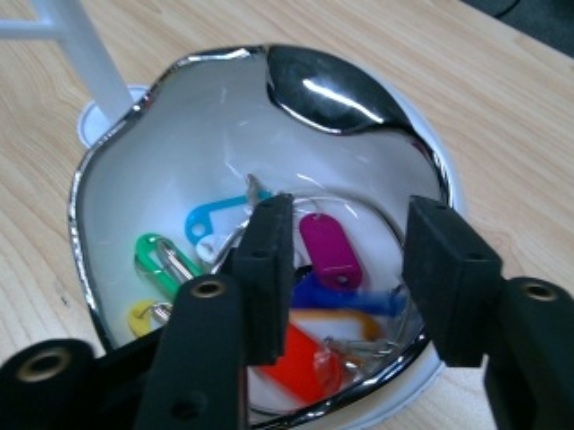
<question>What's the depth of the key tags at (329, 251) in this frame?</question>
<answer>17.0 cm</answer>
<question>checking depth order, point (196, 325) or point (456, 393) nearer the camera?</question>
<answer>Point (196, 325)</answer>
<question>By what amount is point (460, 40) deeper than point (411, 361)?</question>
<answer>19.5 cm</answer>
<question>Of the two, point (259, 85) and point (33, 287), which is closest to the camera?</question>
<answer>Point (259, 85)</answer>
<question>How far back from the lens is point (547, 36)?</question>
<answer>117.3 cm</answer>
